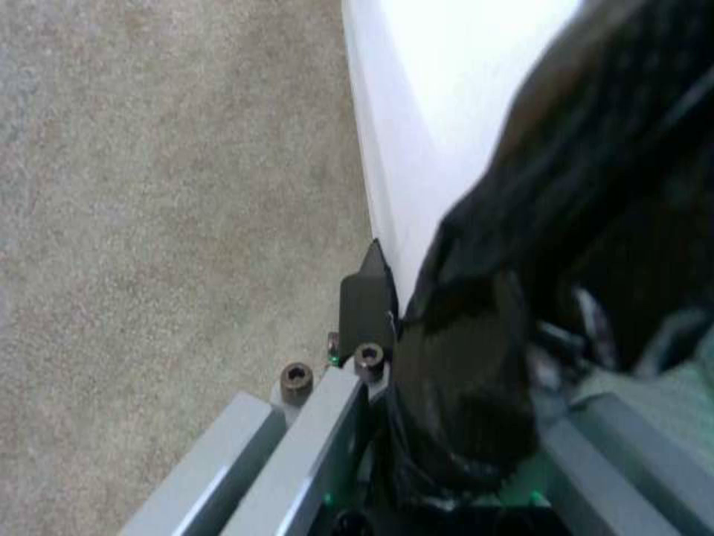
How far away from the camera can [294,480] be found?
0.066 m

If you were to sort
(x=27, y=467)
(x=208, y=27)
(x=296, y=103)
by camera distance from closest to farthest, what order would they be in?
(x=27, y=467), (x=208, y=27), (x=296, y=103)

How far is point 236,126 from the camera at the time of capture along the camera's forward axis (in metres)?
0.297

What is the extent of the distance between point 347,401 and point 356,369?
17 mm

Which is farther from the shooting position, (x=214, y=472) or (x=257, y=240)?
(x=257, y=240)

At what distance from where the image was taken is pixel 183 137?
271 millimetres

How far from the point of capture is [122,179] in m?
0.250

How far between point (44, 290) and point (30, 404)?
0.181ft

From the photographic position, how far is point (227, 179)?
0.292 metres

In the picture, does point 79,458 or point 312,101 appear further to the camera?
point 312,101

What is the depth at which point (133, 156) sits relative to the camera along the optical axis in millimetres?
253

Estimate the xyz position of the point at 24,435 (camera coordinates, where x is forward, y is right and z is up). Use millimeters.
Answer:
(230, -212, -80)

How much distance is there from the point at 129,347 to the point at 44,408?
54mm

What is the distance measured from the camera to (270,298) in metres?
0.314

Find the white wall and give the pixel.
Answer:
(432, 112)

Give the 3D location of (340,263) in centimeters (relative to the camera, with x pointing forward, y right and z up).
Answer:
(34.8, -1.6, 0.4)

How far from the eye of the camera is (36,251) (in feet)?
0.752

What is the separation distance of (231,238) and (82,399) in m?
0.130

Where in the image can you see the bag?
(595, 187)
